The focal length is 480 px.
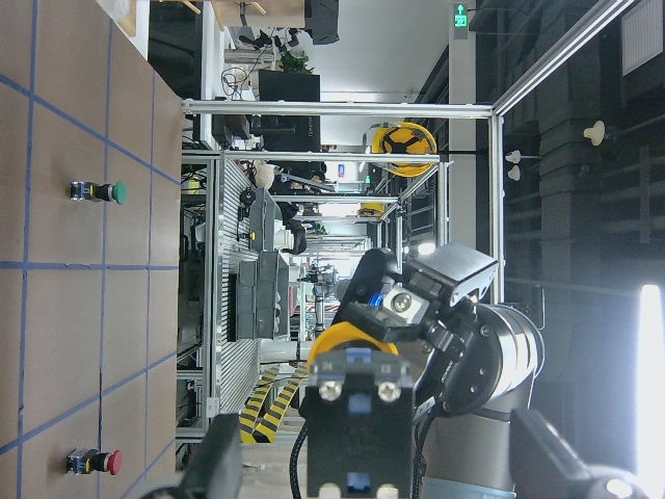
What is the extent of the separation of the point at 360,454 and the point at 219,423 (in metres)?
0.07

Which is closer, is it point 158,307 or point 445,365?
point 445,365

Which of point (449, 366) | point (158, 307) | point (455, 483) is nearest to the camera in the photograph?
point (449, 366)

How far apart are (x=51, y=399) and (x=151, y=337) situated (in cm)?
34.7

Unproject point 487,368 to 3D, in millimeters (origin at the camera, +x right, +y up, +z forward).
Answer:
(116, -89, 366)

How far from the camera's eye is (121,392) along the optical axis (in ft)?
2.98

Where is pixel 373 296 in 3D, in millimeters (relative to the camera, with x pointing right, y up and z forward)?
(28, -33, 353)

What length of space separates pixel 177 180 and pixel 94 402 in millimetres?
575

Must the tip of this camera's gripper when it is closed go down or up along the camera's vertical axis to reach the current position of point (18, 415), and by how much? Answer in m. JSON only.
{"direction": "down", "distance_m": 0.154}

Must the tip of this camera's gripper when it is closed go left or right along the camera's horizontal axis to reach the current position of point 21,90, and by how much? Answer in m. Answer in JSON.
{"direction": "left", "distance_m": 0.418}

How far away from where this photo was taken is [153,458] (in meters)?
1.04

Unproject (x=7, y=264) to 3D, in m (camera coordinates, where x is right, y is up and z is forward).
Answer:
(-0.410, -0.016, 0.601)

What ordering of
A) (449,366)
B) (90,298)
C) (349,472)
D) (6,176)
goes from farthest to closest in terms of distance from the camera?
(90,298) > (6,176) > (449,366) > (349,472)

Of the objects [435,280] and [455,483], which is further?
[455,483]

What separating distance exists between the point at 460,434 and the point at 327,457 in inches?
9.05

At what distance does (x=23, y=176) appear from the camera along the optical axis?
628 mm

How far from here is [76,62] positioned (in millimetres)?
749

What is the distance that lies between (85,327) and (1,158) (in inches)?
12.11

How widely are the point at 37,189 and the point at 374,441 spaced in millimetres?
653

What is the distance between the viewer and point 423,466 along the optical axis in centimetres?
38.0

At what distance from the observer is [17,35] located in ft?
2.00

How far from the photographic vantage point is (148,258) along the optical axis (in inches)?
40.18

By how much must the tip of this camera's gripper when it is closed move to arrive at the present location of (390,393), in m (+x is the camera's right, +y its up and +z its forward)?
(0.009, 0.002, 0.029)

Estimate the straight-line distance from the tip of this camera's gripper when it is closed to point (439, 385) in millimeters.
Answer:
181

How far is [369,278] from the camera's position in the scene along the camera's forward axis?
1.198 feet

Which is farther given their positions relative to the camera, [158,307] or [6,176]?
[158,307]

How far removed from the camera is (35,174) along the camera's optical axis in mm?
652
